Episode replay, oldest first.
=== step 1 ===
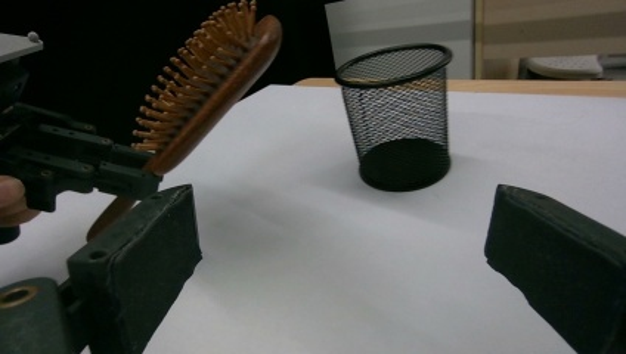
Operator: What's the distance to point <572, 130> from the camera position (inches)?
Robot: Approximately 11.2 inches
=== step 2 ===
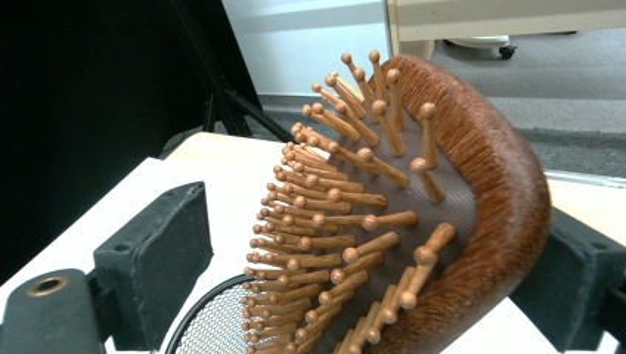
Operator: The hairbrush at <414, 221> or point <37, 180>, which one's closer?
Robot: The hairbrush at <414, 221>
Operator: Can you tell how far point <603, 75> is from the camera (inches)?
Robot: Approximately 49.5 inches
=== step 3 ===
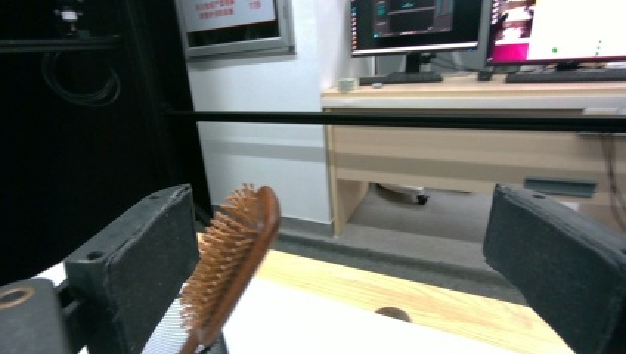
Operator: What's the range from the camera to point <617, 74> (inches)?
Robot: Approximately 43.5 inches
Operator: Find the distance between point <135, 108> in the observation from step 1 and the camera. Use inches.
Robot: Approximately 48.1 inches
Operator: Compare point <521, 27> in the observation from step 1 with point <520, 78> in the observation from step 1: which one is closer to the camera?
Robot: Point <521, 27> in the observation from step 1
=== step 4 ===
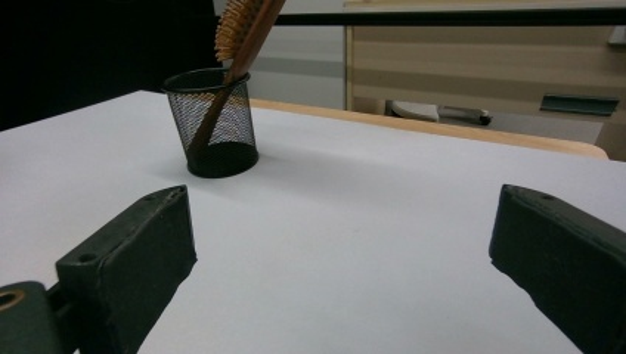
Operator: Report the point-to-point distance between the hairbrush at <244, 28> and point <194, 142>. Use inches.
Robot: Approximately 4.9 inches
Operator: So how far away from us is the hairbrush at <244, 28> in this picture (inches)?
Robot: Approximately 11.6 inches
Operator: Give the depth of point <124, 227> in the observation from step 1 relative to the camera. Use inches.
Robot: Approximately 2.7 inches
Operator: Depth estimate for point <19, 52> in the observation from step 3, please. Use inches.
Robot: Approximately 41.4 inches
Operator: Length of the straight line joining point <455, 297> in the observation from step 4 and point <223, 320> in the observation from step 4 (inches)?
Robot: Approximately 5.8 inches
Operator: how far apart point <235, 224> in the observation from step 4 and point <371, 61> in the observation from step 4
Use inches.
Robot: Approximately 52.5 inches
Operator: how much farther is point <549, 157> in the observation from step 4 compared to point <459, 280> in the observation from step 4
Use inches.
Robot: Approximately 5.4 inches
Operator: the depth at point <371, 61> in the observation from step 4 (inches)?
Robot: Approximately 56.6 inches
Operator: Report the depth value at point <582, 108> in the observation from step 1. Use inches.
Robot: Approximately 12.1 inches
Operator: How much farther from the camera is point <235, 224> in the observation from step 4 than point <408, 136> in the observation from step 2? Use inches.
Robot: 8.3 inches
